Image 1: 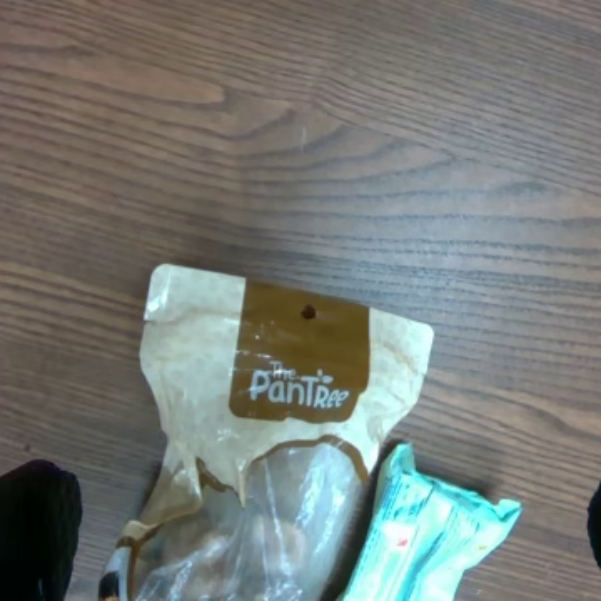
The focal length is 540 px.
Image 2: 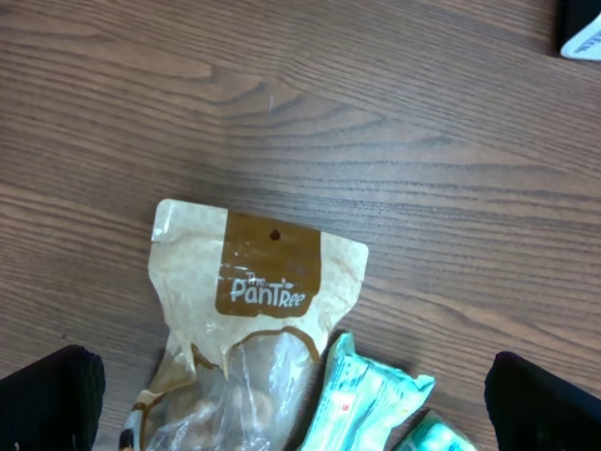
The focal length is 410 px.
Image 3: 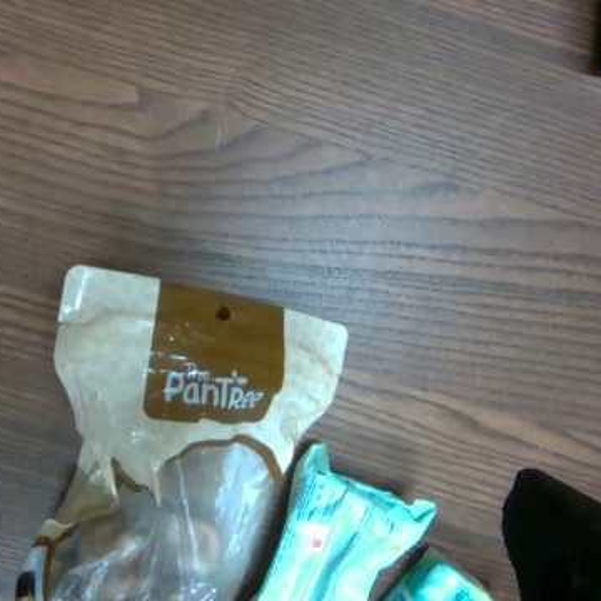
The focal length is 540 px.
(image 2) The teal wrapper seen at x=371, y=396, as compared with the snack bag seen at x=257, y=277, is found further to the right in the image.
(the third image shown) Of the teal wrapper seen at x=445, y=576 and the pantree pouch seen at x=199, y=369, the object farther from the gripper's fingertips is the teal wrapper.
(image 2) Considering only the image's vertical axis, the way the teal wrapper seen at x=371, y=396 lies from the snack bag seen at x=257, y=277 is down.
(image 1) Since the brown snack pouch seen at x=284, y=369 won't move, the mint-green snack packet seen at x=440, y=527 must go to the left in the image to meet it.
